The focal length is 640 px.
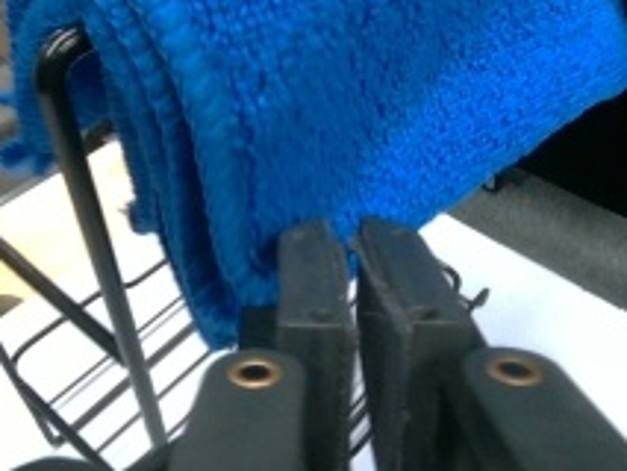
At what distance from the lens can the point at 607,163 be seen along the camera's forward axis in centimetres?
121.9

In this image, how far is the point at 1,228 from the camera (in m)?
0.43

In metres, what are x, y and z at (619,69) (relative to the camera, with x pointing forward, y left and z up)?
(0.180, -0.084, 0.046)

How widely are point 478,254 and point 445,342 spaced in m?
0.37

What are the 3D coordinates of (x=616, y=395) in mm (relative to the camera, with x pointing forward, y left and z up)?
(359, -166, -88)

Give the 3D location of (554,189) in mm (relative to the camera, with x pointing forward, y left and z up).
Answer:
(1355, -498, 95)

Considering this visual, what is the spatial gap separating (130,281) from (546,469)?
14.13 inches

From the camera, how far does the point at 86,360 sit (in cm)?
34.3

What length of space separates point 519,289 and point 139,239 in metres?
0.24

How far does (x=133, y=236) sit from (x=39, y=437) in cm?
14.4

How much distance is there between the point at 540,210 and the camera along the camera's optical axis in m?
1.32

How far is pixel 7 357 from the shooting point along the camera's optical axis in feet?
0.80

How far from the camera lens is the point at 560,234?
1.28 m

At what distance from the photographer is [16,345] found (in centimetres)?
34.6

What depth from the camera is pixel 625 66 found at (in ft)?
0.59

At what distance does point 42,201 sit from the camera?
0.45 m
